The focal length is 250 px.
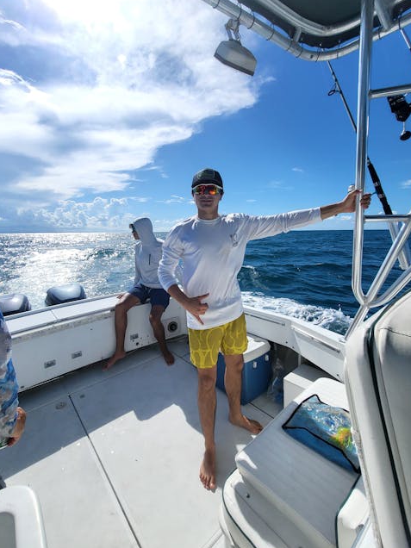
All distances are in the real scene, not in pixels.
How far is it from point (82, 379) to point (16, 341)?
669 mm

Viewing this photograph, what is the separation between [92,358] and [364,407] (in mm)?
2372

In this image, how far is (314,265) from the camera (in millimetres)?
10679

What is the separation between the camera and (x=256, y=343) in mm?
1979

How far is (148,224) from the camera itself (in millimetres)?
2735

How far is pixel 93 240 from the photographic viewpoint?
137 ft

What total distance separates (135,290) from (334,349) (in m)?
1.82

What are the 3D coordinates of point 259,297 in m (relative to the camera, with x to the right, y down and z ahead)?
(1.27, 0.54, 6.00)

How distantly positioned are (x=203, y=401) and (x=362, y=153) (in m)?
1.40

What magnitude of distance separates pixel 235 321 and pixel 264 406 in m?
0.88

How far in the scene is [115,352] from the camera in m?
2.43

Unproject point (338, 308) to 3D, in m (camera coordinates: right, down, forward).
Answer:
(2.72, 0.70, 5.31)

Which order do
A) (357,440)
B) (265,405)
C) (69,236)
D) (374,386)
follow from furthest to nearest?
(69,236) → (265,405) → (357,440) → (374,386)

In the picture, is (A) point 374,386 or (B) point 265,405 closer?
(A) point 374,386

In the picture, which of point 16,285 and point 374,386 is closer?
point 374,386

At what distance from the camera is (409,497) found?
404 millimetres

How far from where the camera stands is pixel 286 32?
4.16 feet

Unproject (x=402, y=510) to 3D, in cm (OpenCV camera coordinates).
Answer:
(30, 36, 42)

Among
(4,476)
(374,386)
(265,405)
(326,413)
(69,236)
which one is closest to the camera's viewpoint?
(374,386)

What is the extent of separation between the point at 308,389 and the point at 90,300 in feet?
7.21

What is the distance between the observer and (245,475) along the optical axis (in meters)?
0.88

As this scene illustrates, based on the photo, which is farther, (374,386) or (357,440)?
(357,440)

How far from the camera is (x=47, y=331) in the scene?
6.60 feet
